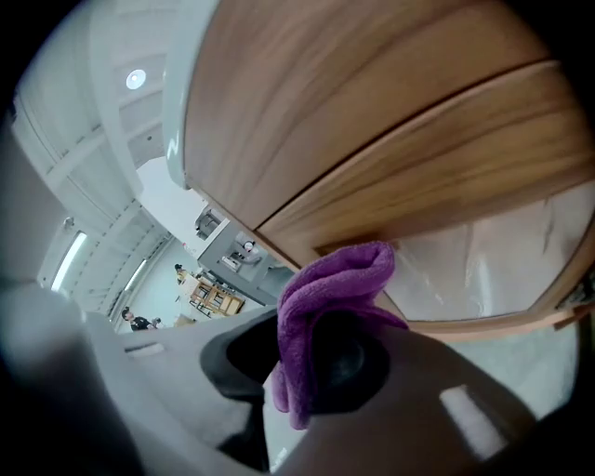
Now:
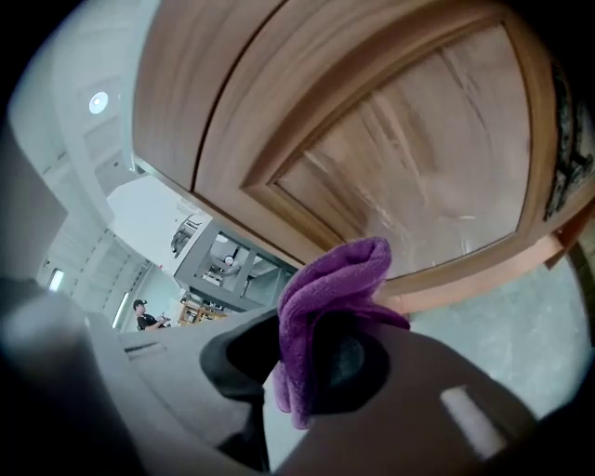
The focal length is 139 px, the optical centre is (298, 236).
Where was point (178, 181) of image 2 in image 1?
[240, 217]
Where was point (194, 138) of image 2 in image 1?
[277, 195]
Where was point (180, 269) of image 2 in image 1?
[204, 254]
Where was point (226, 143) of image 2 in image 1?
[316, 214]
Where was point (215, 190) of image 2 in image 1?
[282, 236]
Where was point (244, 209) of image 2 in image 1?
[307, 256]
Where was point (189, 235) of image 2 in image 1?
[216, 221]
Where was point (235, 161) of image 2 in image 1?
[319, 229]
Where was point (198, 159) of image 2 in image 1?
[274, 211]
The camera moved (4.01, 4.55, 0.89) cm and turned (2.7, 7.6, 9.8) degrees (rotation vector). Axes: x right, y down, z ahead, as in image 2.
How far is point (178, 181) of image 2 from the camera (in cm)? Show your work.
In image 1: (240, 217)
Lens distortion: too large to triangulate
Depth ~ 9.3 cm
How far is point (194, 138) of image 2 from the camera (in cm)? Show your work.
In image 1: (277, 195)
Lens distortion: too large to triangulate
Depth ~ 6.4 cm
